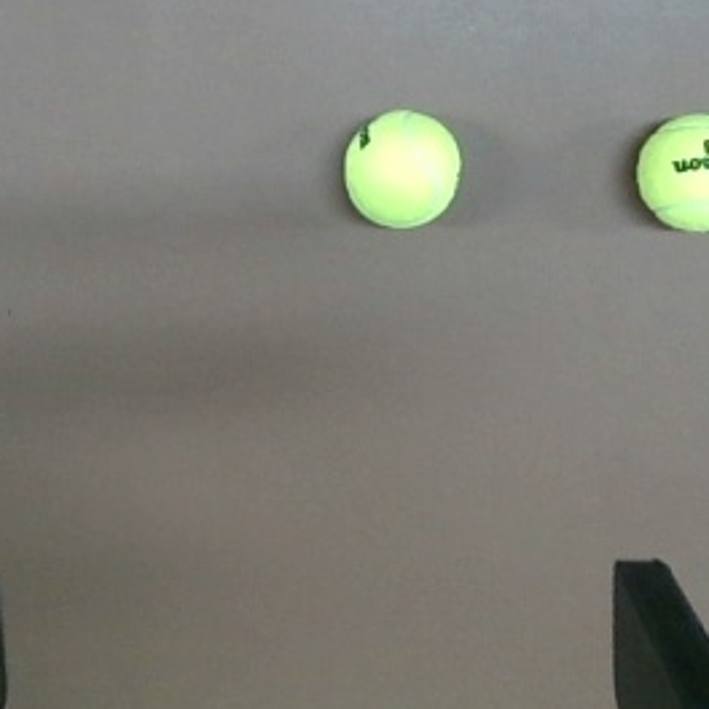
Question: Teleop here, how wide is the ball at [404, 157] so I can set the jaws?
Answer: 6.5 centimetres, roughly.

